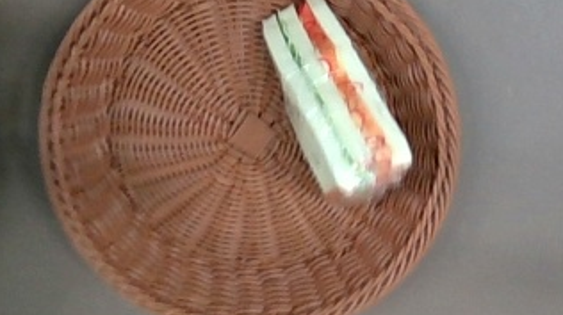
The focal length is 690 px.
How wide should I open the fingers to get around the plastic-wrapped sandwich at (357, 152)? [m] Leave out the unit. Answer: 0.056
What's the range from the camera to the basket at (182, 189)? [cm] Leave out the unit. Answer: 52.5
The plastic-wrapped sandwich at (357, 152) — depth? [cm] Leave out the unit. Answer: 40.7
